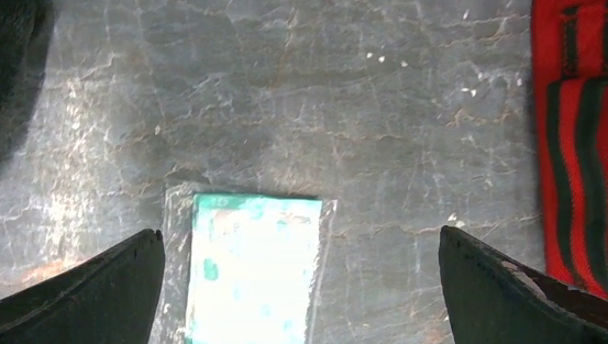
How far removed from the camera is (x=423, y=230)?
281 millimetres

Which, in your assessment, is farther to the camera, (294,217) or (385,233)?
(385,233)

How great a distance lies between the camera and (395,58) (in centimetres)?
25.8

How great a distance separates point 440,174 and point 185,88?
0.495 ft

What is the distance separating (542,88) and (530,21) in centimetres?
4.0

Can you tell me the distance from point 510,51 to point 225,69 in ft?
0.541

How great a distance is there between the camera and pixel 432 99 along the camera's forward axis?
26.8cm

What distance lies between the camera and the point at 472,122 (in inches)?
10.91

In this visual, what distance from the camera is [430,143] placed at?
27.2 cm

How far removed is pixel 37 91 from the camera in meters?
0.214

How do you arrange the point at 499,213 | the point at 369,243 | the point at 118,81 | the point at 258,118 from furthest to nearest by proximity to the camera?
the point at 499,213, the point at 369,243, the point at 258,118, the point at 118,81

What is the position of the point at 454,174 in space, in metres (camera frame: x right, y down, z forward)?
(0.089, 0.001, 0.280)

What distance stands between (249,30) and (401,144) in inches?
4.08

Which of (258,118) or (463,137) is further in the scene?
(463,137)

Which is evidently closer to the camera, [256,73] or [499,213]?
[256,73]

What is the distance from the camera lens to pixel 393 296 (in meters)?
0.283

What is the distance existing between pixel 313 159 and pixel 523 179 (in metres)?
0.138

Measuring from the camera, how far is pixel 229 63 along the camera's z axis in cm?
23.5

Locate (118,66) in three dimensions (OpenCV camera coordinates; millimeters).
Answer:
(-86, -49, 221)

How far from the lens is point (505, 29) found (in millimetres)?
272

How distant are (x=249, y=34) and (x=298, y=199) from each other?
87 mm

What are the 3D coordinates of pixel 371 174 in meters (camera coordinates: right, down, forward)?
(0.037, 0.001, 0.266)

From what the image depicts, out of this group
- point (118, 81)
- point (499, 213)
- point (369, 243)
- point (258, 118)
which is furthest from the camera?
point (499, 213)
